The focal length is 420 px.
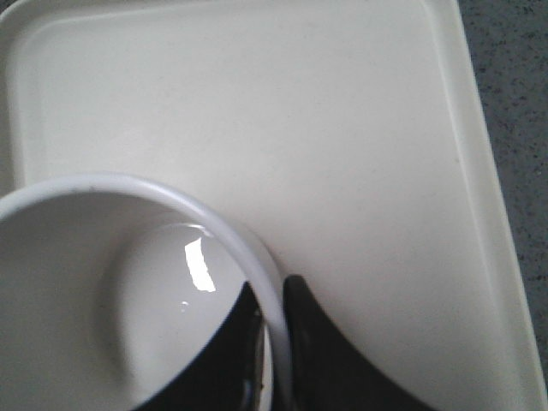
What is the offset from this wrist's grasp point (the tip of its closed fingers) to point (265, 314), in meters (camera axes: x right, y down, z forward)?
(-0.004, -0.005, -0.021)

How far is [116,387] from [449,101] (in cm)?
19.3

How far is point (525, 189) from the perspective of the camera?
7.92 inches

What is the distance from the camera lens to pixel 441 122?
7.96 inches

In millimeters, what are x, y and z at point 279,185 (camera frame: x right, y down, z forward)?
(4, -5, 197)

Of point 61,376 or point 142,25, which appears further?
point 142,25

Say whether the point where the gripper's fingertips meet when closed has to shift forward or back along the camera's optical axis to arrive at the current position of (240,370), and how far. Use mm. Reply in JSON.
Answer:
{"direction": "back", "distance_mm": 44}

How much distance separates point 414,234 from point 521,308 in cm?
5.3

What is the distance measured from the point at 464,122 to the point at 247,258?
5.66 inches

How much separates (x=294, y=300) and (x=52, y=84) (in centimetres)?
16.8

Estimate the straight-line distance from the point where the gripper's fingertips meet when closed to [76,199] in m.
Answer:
0.065

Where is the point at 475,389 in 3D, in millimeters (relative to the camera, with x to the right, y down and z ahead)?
(89, 85, 186)

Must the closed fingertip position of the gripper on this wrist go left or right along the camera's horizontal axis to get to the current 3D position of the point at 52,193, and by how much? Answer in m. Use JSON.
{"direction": "left", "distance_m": 0.059}

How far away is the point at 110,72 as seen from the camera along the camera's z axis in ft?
0.664

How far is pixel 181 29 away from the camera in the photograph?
0.206 metres

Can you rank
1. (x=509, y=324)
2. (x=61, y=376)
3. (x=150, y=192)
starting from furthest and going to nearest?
(x=509, y=324), (x=61, y=376), (x=150, y=192)

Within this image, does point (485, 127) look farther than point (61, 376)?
Yes

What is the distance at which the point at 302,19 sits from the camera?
0.685 ft

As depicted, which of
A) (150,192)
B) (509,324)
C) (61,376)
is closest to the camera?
(150,192)

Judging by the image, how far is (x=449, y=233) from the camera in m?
0.196

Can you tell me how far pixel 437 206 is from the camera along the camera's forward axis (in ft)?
0.647

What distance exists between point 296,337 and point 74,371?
11.0 centimetres

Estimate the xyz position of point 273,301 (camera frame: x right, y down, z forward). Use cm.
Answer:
(0.1, 2.5, 10.0)

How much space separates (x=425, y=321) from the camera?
190 millimetres

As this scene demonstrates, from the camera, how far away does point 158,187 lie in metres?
0.109

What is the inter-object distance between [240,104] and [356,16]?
0.073 m
